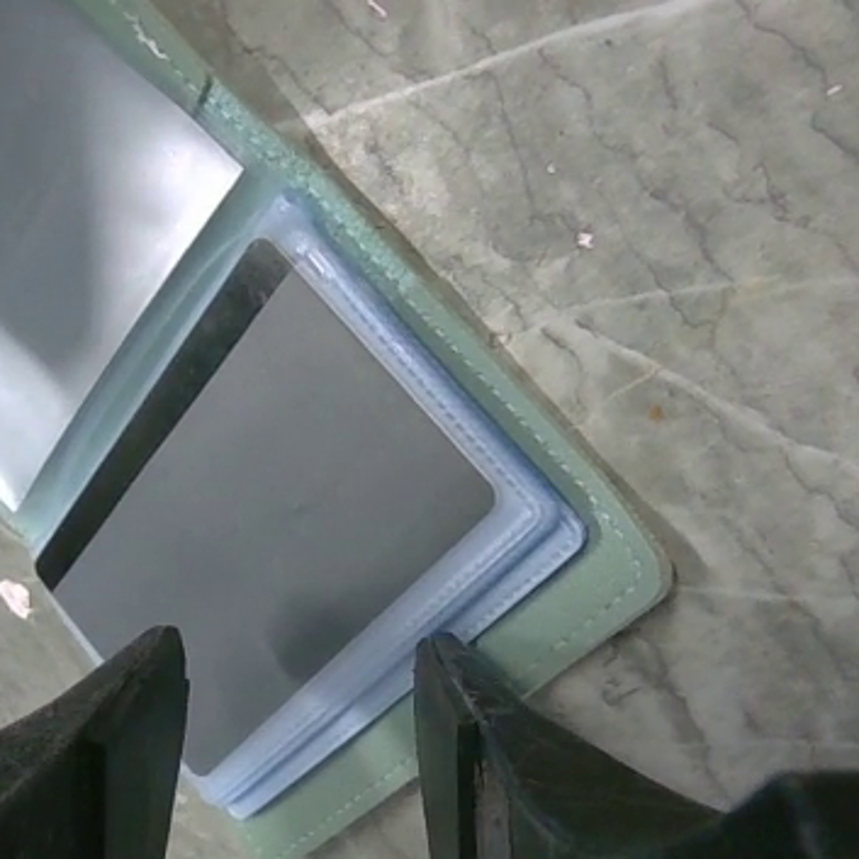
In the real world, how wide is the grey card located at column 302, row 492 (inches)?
1.8
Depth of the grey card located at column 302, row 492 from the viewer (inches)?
6.0
